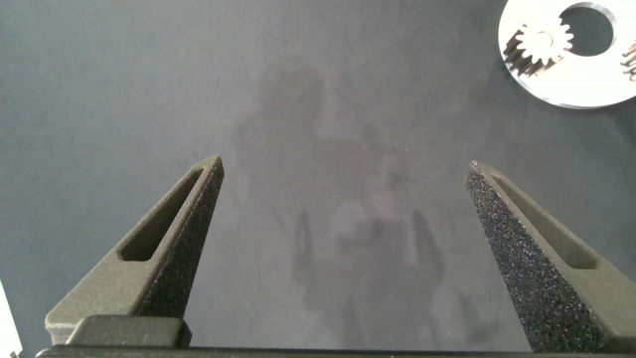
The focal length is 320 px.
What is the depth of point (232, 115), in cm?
31.8
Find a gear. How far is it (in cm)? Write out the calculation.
Position in the image: (540, 45)
Edge pixels: (526, 24), (549, 66)
Apparent size = √((549 - 526)² + (66 - 24)²) = 48 px
Actual size ≈ 3.8 cm
Depth = focal length · actual size / apparent size = 320 · 3.8 / 48 = 25.3 cm
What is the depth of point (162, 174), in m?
0.322
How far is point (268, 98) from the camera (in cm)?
31.4
